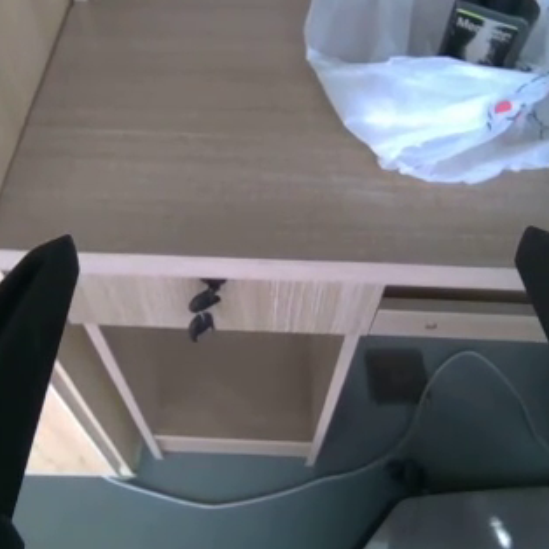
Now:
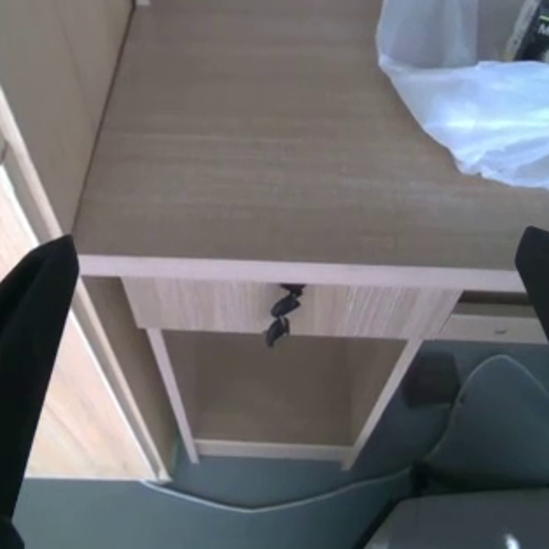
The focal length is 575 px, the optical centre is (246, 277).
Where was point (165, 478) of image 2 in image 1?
[127, 474]
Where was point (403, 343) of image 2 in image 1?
[340, 338]
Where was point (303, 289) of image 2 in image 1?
[223, 284]
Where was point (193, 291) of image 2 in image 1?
[117, 286]
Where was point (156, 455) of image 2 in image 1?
[114, 451]
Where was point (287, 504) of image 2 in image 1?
[250, 500]
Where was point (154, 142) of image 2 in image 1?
[79, 137]
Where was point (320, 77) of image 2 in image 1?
[252, 72]
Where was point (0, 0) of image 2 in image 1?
out of view
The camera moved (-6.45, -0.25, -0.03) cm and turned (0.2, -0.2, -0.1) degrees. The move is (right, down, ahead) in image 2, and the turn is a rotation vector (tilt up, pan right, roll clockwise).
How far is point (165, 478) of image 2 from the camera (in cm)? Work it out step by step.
Match in image 1: (127, 474)
Lens distortion: small
Corrected for the turn = (127, 474) rotated by (-0.2, 0.2, 0.1) degrees = (129, 476)
Disparity in x = 129 - 165 = -36 px
Pixels from centre = 129 - 246 = -117 px
Depth = (focal length * move right - pixels from centre * move ahead) / disparity = (575 * (-6.45) - (-117) * (-0.03)) / (-36) = (-3708.75 - 3.51) / (-36) = -3712.26 / (-36) = 103.1 cm
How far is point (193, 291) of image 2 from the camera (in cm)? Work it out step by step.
Match in image 1: (117, 286)
Lens distortion: small
Corrected for the turn = (117, 286) rotated by (-0.2, 0.2, 0.1) degrees = (119, 288)
Disparity in x = 119 - 193 = -74 px
Pixels from centre = 119 - 246 = -127 px
Depth = (focal length * move right - pixels from centre * move ahead) / disparity = (575 * (-6.45) - (-127) * (-0.03)) / (-74) = (-3708.75 - 3.81) / (-74) = -3712.56 / (-74) = 50.2 cm
